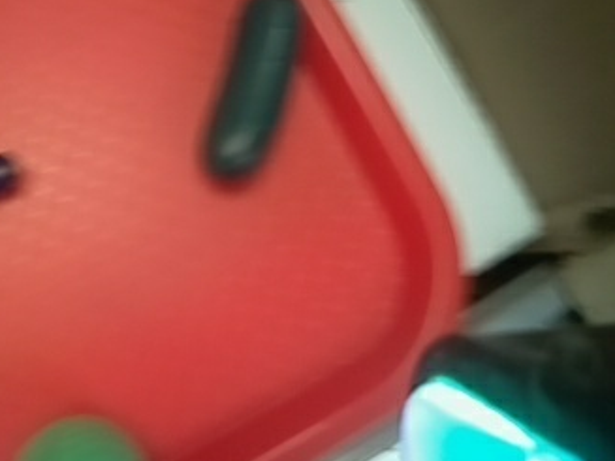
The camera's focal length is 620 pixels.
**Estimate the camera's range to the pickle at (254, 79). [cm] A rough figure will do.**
About 21 centimetres.

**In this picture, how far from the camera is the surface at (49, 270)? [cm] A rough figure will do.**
About 20 centimetres.

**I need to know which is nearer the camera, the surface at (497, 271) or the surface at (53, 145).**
The surface at (53, 145).

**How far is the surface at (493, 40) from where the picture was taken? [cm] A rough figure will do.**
About 24 centimetres.

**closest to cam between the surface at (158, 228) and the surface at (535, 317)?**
The surface at (158, 228).

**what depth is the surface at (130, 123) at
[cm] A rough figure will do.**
About 21 centimetres.

